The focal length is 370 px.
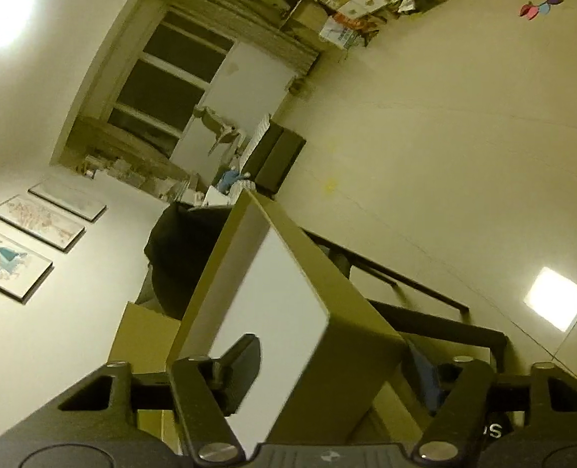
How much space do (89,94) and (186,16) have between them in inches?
62.85

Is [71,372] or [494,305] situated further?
[71,372]

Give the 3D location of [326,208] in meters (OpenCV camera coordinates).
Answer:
(0.234, -0.159, 2.315)

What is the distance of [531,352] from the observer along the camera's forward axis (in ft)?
2.49

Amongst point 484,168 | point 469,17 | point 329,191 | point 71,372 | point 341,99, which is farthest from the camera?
point 341,99

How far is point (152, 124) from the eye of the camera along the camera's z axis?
4.79 meters

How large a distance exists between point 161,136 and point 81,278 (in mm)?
3194

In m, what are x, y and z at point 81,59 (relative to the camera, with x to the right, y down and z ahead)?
(-2.149, -1.790, 3.139)

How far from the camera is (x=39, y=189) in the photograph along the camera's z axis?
2841 millimetres

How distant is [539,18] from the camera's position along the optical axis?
1.15m

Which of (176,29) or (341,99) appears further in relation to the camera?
(176,29)

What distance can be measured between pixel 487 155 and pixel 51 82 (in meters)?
3.70

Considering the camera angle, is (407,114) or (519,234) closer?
(519,234)

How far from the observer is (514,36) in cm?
128.1

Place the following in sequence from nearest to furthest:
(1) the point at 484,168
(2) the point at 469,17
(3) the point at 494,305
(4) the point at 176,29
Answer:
1. (3) the point at 494,305
2. (1) the point at 484,168
3. (2) the point at 469,17
4. (4) the point at 176,29

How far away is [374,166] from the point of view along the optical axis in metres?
1.98

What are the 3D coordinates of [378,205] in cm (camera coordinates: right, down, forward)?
(43.1, -13.8, 177.9)

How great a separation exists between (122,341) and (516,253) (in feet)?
3.29

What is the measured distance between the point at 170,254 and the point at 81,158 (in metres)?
3.93

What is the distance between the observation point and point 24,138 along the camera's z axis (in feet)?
9.86

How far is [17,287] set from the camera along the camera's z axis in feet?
5.42

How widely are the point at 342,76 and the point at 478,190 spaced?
2.43 meters

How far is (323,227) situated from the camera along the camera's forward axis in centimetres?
223.5
